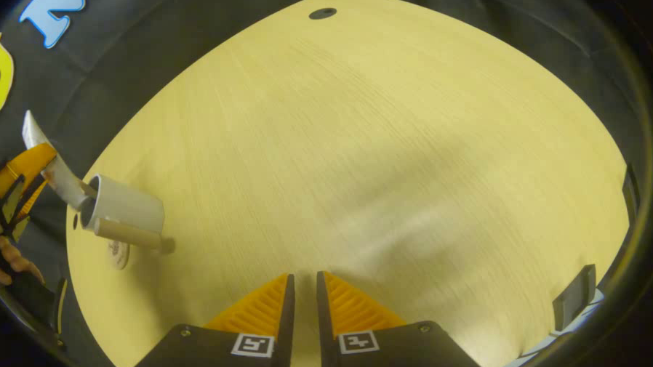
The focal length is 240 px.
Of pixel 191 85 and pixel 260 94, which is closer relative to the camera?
pixel 260 94

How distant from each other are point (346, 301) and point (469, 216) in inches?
4.52

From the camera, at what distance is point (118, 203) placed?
0.605 feet

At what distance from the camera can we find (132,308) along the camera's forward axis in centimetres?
20.0

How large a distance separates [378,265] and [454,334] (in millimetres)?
92

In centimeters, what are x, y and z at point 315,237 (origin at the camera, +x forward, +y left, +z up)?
(18.5, 0.8, -4.8)

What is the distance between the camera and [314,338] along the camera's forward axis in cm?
14.8

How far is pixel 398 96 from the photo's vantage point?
8.64 inches

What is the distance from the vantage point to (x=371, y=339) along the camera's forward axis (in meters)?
0.071

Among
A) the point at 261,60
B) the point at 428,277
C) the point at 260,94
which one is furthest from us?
the point at 261,60

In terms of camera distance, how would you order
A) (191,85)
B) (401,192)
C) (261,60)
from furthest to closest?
(191,85) > (261,60) > (401,192)

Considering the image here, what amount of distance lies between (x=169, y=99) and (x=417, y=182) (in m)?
0.470

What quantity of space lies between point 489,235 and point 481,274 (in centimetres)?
3.3

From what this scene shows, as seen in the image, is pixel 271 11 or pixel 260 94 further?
pixel 271 11

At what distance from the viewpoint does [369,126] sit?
0.214 m

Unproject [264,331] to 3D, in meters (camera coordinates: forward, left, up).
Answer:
(0.080, 0.024, -0.071)

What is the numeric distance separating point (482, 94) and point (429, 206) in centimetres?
15.0

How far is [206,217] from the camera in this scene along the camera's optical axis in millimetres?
225

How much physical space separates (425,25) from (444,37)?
0.153ft

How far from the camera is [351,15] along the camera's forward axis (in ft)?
1.048

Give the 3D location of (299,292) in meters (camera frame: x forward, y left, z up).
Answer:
(0.168, 0.018, -0.096)

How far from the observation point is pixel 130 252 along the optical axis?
0.807ft

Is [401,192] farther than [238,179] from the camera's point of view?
No
